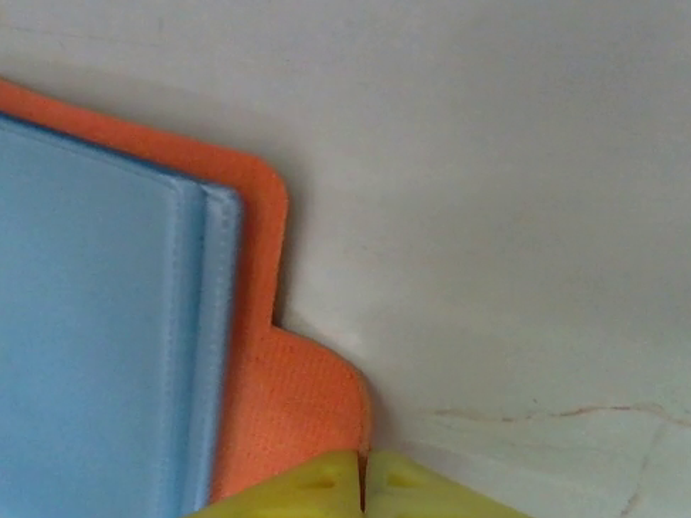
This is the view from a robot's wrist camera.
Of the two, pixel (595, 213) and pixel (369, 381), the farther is pixel (369, 381).
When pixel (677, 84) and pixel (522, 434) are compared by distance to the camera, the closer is pixel (677, 84).
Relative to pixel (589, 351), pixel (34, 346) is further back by 2.4 cm.
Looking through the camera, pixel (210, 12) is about 8.8 cm away.
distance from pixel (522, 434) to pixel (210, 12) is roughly 8.6 cm
